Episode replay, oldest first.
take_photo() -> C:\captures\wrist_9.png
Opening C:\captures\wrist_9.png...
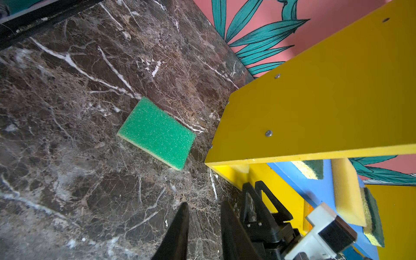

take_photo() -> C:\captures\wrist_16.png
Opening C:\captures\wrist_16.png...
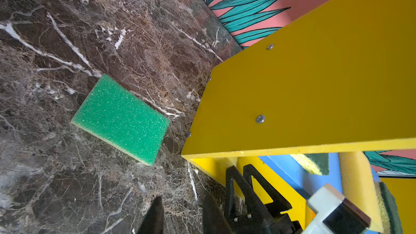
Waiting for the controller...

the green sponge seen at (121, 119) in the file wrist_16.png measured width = 2.6 inches
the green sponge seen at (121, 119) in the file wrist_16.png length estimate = 4.4 inches
